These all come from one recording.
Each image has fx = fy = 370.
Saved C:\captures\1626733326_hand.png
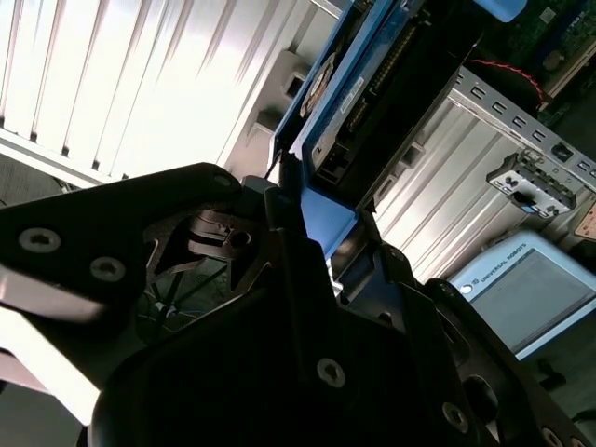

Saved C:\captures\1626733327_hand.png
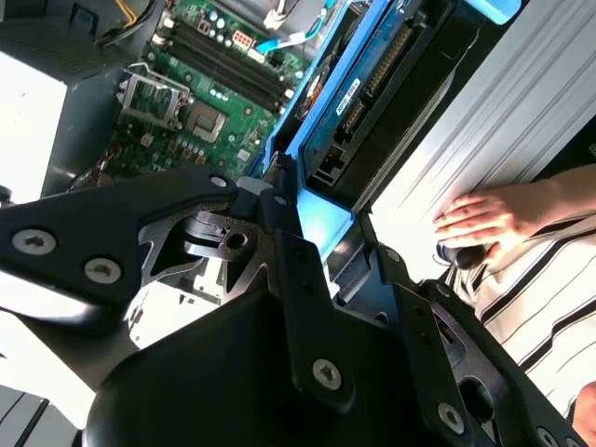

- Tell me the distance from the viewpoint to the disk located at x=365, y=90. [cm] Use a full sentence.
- Along the camera's viewing axis, the disk located at x=365, y=90 is 13.4 cm out.
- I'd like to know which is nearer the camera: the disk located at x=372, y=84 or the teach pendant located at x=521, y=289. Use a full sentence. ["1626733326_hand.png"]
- The disk located at x=372, y=84 and the teach pendant located at x=521, y=289 differ in depth, and the closer of them is the disk.
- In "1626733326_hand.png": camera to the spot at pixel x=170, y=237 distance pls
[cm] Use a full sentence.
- The picture puts the spot at pixel x=170, y=237 at a depth of 9.9 cm.
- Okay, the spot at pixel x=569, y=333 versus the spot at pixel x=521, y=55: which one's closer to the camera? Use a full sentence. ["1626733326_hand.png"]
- Depth-wise, of the spot at pixel x=569, y=333 and the spot at pixel x=521, y=55, the nearer is the spot at pixel x=521, y=55.
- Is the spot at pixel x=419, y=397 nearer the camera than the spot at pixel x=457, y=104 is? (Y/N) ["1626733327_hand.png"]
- Y
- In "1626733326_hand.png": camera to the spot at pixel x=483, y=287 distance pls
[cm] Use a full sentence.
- The picture puts the spot at pixel x=483, y=287 at a depth of 54.9 cm.
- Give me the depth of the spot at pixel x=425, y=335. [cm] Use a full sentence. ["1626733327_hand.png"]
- The z-distance from the camera to the spot at pixel x=425, y=335 is 8.7 cm.
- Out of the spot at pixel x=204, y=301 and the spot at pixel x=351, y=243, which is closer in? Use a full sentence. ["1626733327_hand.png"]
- Between the spot at pixel x=204, y=301 and the spot at pixel x=351, y=243, the one more in the foreground is the spot at pixel x=351, y=243.
